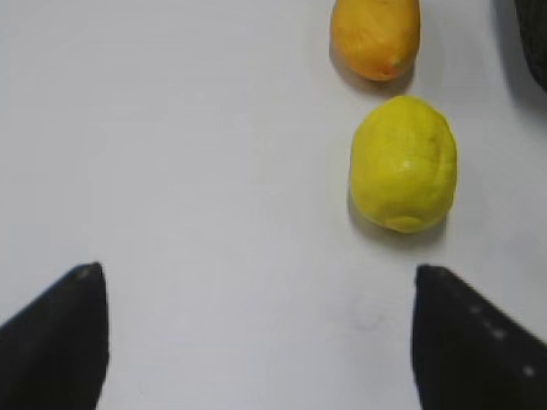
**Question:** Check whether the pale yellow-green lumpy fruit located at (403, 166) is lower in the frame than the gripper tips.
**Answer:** no

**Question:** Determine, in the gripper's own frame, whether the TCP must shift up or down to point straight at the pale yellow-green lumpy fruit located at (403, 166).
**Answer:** down

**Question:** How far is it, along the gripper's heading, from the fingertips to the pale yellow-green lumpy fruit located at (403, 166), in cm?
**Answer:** 22.1 centimetres

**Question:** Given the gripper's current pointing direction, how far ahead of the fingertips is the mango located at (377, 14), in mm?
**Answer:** 340 millimetres

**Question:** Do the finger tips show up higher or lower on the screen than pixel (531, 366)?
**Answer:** higher

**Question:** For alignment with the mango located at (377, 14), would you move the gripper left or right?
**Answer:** right

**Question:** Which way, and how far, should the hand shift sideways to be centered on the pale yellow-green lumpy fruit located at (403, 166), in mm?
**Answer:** 85 millimetres to the right

